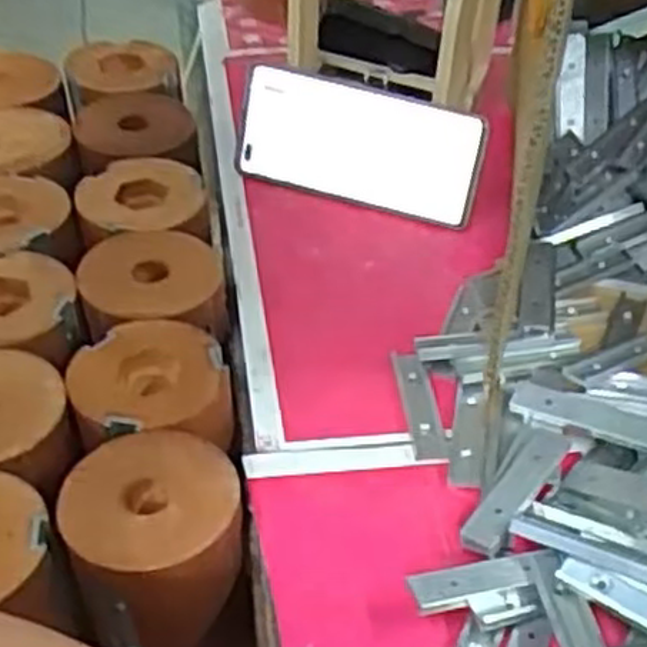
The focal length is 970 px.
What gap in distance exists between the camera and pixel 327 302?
605 mm

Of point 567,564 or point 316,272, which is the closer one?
point 567,564

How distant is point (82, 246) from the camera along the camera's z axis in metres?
0.595

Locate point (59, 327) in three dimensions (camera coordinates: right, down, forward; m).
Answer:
(-0.140, 0.003, 0.544)

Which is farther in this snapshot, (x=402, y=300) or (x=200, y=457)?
(x=402, y=300)

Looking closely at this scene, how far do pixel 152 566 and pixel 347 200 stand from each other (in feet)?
1.081

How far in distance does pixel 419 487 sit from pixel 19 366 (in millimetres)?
213

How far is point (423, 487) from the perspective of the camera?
1.622 feet

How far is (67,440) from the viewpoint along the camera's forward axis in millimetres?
481

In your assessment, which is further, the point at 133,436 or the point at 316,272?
the point at 316,272

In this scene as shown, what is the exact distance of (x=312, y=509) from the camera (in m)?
0.482

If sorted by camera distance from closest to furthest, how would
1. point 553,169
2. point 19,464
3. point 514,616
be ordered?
point 514,616 → point 19,464 → point 553,169

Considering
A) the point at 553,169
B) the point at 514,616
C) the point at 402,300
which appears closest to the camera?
the point at 514,616

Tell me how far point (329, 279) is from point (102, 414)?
185 millimetres

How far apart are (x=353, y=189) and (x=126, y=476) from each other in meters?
0.290

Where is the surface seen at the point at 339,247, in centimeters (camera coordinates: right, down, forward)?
(1.1, -4.9, 63.8)

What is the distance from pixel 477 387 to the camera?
21.12 inches

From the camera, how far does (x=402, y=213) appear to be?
2.187 ft

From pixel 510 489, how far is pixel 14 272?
11.85 inches

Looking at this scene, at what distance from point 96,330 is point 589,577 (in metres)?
0.289

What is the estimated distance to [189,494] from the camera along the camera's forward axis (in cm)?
45.1

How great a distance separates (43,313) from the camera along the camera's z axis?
55.2 centimetres

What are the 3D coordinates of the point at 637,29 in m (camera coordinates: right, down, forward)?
(0.232, -0.217, 0.706)
